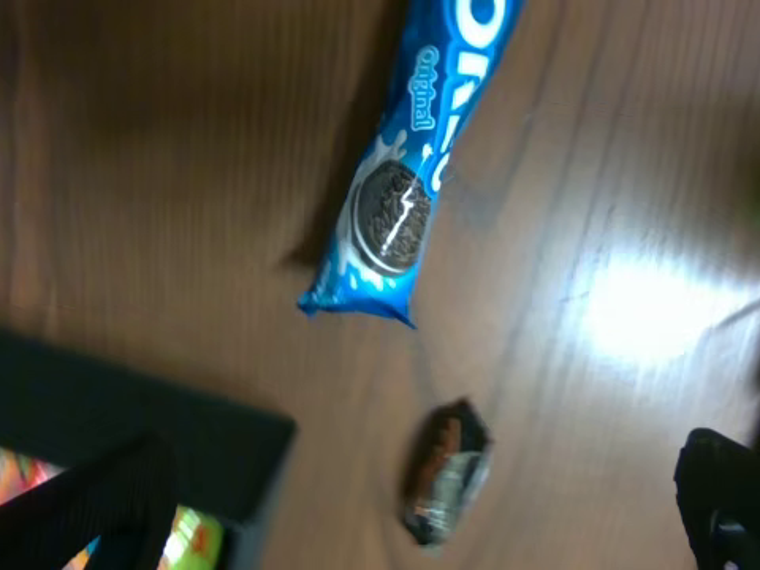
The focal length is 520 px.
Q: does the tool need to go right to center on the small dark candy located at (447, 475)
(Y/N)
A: Y.
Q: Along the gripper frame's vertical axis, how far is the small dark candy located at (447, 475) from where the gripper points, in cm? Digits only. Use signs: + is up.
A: -12.7
